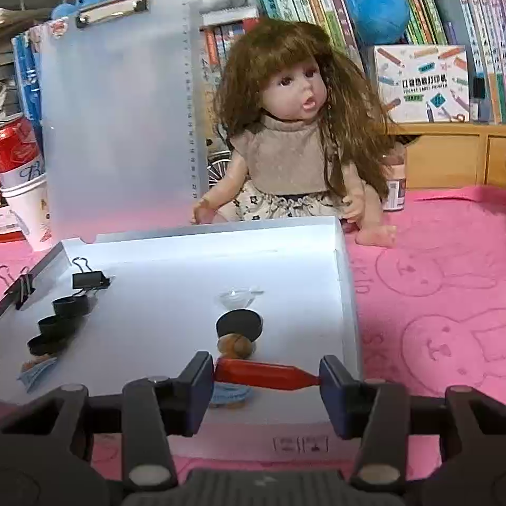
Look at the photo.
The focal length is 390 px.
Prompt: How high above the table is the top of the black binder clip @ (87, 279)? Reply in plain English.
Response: It reaches 23 millimeters.

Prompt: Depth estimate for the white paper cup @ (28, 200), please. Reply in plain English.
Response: Estimated at 429 millimeters.

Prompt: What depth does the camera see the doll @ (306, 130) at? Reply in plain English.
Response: That's 370 millimeters.

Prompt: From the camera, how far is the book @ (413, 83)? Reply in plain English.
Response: Roughly 402 millimeters.

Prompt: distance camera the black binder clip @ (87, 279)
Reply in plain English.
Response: 340 millimeters.

